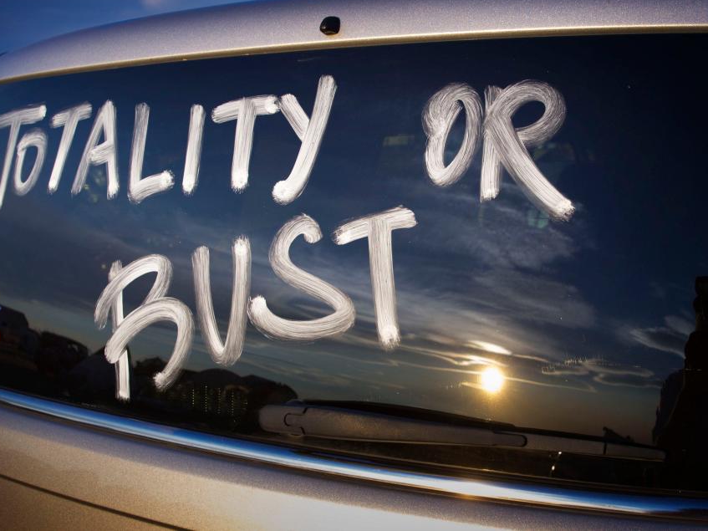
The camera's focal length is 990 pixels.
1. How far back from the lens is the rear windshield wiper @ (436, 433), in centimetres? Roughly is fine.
96
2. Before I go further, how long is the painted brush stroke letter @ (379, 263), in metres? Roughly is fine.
0.14
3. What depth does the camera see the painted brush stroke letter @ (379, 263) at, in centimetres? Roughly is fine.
99
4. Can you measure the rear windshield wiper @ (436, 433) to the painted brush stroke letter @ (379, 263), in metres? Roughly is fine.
0.18
